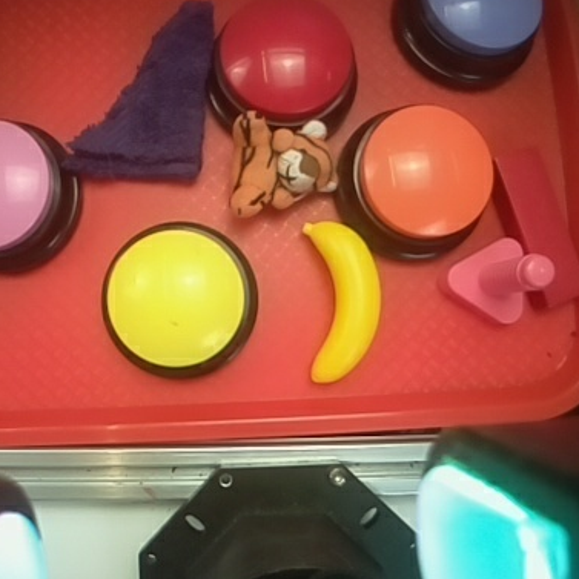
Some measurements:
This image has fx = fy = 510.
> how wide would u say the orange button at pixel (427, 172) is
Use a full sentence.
The orange button at pixel (427, 172) has a width of 76 mm.
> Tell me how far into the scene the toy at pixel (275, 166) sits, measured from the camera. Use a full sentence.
Relative to the camera, the toy at pixel (275, 166) sits at a depth of 266 mm.
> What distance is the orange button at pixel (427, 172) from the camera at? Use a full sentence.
Relative to the camera, the orange button at pixel (427, 172) sits at a depth of 259 mm.
